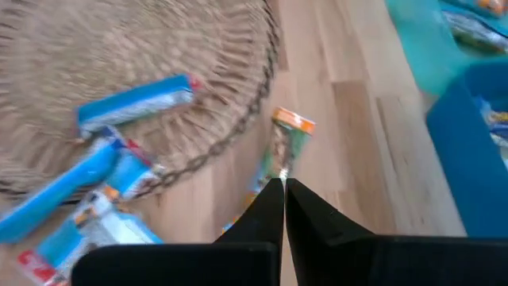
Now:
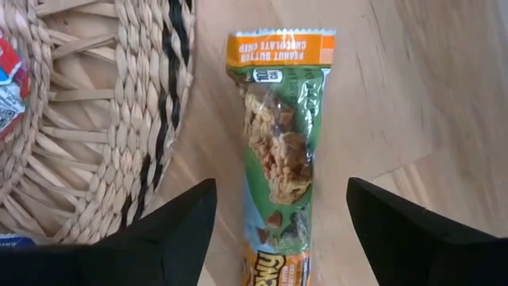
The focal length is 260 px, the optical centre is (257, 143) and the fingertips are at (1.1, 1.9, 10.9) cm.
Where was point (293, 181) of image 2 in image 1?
[281, 165]
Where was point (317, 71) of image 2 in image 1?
[305, 133]
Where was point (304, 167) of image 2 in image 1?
[288, 161]
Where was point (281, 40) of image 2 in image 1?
[294, 116]
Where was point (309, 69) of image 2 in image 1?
[302, 131]
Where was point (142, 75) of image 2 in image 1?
[236, 111]
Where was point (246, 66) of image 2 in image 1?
[279, 120]
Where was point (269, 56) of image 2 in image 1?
[288, 119]
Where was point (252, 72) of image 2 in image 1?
[281, 123]
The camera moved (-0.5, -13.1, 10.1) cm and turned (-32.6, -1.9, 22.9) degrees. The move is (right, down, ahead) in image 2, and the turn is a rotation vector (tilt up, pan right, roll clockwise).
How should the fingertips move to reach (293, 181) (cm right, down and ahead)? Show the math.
Same point in image 1: (281, 165)
Lens distortion: small
With the camera's turn undone = (281, 165) rotated by (32.6, 1.9, -22.9) degrees = (268, -5)
Shift in y = -5 - 181 = -186 px
Pixels from centre = -5 - 143 = -148 px
Depth = (focal length * move down - pixels from centre * move ahead) / shift = (260 * (-13.1) - (-148) * 10.1) / (-186) = (-3406 - (-1494.8)) / (-186) = -1911.2 / (-186) = 10.3 cm
Right of the camera = (x - centre x) * depth / focal length = (293 - 257) * 10.3 / 260 = 1.4 cm
Down from the camera = (y - centre y) * depth / focal length = (181 - 143) * 10.3 / 260 = 1.5 cm
From the fingertips = (right, down, depth) - fingertips = (1.4, 1.5, 10.3) - (1.1, 1.9, 10.9) = (0.3, -0.4, -0.6) cm
Between the fingers? yes
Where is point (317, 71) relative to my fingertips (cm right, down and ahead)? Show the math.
Same point in image 1: (305, 133)
Lens distortion: small
With the camera's turn undone = (305, 133) rotated by (32.6, 1.9, -22.9) degrees = (282, -61)
Shift in y = -61 - 71 = -132 px
Pixels from centre = -61 - 143 = -204 px
Depth = (focal length * move down - pixels from centre * move ahead) / shift = (260 * (-13.1) - (-204) * 10.1) / (-132) = (-3406 - (-2060.4)) / (-132) = -1345.6 / (-132) = 10.2 cm
Right of the camera = (x - centre x) * depth / focal length = (317 - 257) * 10.2 / 260 = 2.4 cm
Down from the camera = (y - centre y) * depth / focal length = (71 - 143) * 10.2 / 260 = -2.8 cm
From the fingertips = (right, down, depth) - fingertips = (2.4, -2.8, 10.2) - (1.1, 1.9, 10.9) = (1.3, -4.7, -0.7) cm
Between the fingers? no
